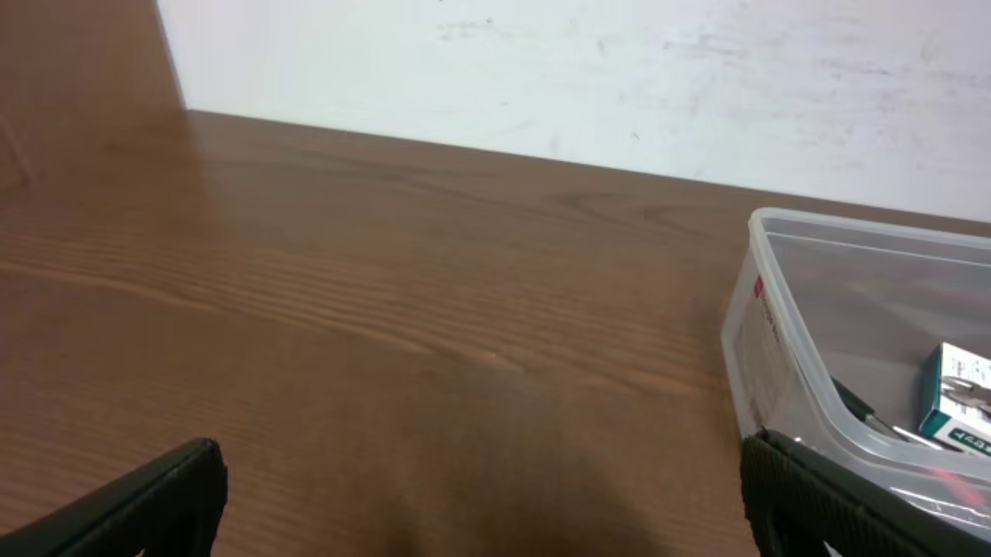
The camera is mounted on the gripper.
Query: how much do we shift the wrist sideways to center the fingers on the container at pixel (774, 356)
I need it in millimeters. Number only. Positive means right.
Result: +139
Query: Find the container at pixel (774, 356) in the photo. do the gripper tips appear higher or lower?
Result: lower
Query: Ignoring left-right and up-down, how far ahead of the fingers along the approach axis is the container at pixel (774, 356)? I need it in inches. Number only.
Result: 5.4
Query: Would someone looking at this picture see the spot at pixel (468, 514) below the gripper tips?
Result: yes
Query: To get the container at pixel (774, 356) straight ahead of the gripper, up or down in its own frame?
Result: down
